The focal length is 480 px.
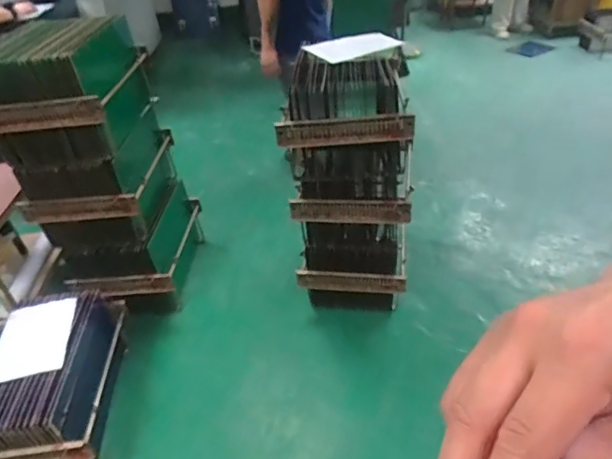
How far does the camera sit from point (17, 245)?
2.243 meters

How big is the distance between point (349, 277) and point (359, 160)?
0.500 m

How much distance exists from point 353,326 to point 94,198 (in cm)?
106.6

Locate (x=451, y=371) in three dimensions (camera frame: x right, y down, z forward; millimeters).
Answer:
(543, 529, 1773)

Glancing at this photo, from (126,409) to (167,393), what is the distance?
132 mm

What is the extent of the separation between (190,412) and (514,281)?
4.737 ft

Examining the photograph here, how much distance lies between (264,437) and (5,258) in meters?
1.382

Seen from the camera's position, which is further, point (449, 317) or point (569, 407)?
point (449, 317)

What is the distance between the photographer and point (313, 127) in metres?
1.451

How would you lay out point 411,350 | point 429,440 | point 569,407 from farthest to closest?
point 411,350 → point 429,440 → point 569,407

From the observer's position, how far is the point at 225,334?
1845 mm

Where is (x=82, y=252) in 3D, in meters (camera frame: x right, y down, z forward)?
(-0.850, 0.086, 1.890)

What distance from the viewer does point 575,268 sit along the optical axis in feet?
6.733

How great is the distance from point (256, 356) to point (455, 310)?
2.713ft

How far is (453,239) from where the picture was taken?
2.312 meters

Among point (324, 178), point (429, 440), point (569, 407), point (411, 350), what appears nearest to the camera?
point (569, 407)

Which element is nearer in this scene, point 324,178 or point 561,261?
point 324,178

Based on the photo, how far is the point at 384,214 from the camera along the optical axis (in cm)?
167.1

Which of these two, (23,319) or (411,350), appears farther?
(411,350)

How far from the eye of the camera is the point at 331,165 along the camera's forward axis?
1.583m

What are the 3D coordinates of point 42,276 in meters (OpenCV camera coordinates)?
(-1.072, 0.192, 2.029)

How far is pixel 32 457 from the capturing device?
1.416m

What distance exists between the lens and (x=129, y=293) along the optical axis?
1948 mm
